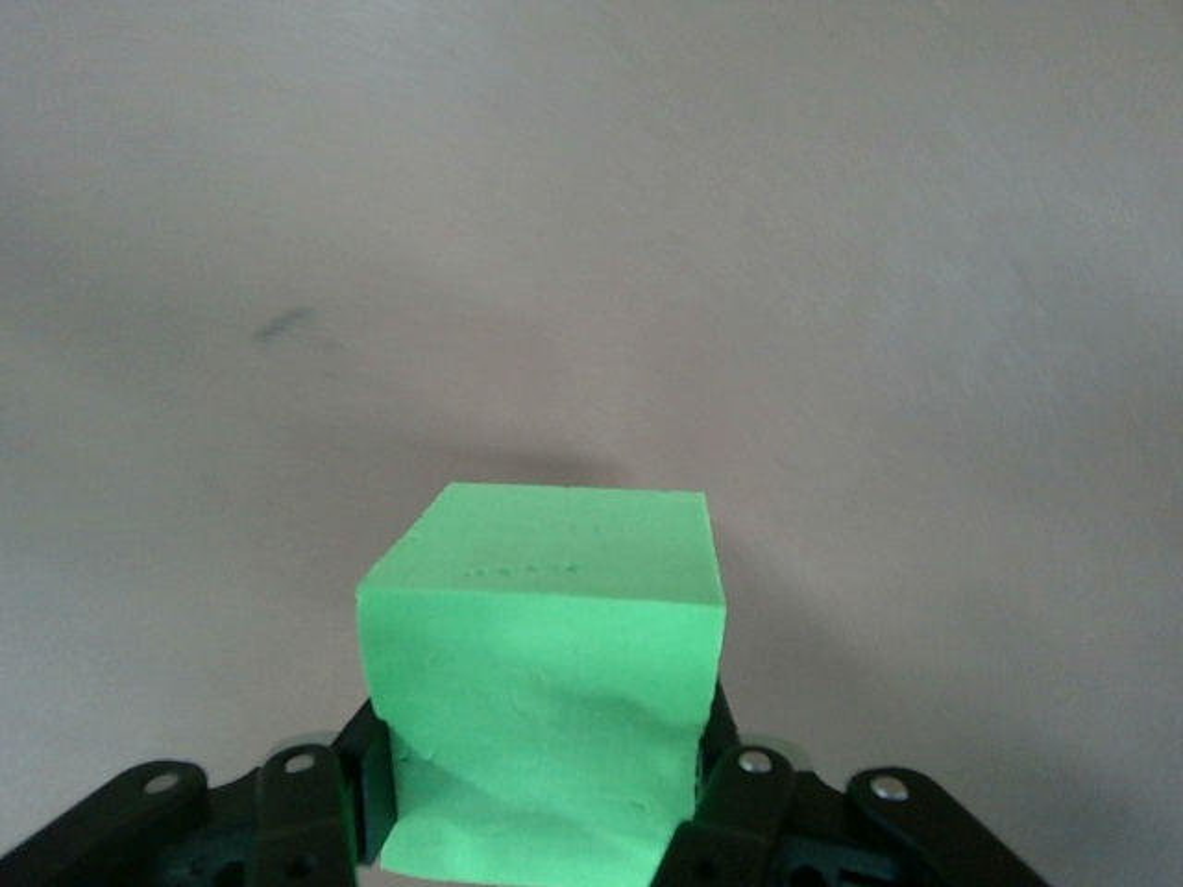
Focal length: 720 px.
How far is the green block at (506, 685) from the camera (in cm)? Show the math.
Real size ≈ 6.1 cm
Endpoints: (368, 685), (714, 685)
Size in the image = 714 - 368 = 346 px
Depth = focal length · real size / size in the image = 720 · 6.1 / 346 = 12.7 cm
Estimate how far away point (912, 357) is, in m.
0.202
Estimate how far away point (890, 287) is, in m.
0.199
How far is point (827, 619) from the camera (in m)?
0.217
